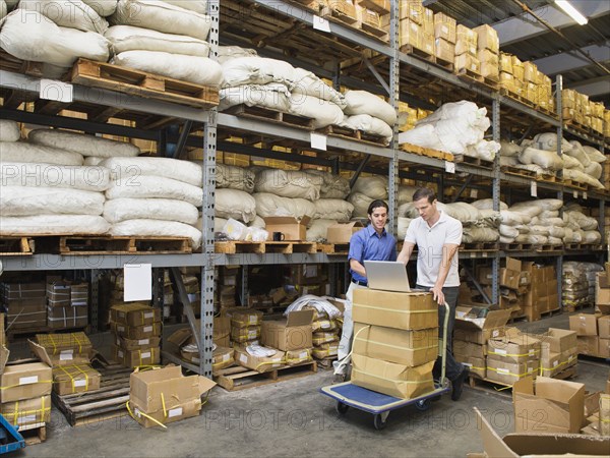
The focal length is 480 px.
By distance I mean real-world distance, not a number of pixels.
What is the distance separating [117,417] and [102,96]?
270 centimetres

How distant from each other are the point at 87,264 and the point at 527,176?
318 inches

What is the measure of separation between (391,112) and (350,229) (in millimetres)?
1786

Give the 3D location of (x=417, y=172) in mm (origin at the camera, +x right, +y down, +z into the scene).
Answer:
(2134, -1072, 9086)

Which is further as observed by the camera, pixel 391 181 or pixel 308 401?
pixel 391 181

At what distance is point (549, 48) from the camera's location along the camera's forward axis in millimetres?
12617

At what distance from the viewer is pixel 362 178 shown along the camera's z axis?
714 cm

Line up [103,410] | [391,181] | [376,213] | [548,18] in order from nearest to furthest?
1. [103,410]
2. [376,213]
3. [391,181]
4. [548,18]

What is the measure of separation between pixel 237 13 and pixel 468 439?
16.2 ft

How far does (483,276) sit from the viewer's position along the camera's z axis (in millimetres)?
8945

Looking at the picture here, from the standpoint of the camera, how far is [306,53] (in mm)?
6664

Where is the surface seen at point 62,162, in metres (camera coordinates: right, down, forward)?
(-2.00, -0.55, 3.95)

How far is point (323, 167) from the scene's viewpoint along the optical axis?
307 inches

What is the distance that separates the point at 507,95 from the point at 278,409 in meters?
7.01

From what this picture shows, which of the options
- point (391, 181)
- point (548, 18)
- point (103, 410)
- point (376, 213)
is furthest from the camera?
point (548, 18)

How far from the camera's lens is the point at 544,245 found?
979 cm

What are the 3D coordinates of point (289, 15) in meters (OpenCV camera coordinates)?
(-0.17, -2.34, 5.26)

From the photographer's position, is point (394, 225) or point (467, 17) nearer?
point (394, 225)

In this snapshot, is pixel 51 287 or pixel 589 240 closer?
pixel 51 287

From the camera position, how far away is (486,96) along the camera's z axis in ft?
26.9

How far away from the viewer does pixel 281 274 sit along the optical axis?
9430 millimetres

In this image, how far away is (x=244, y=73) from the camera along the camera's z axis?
4.84m

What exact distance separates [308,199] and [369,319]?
230cm
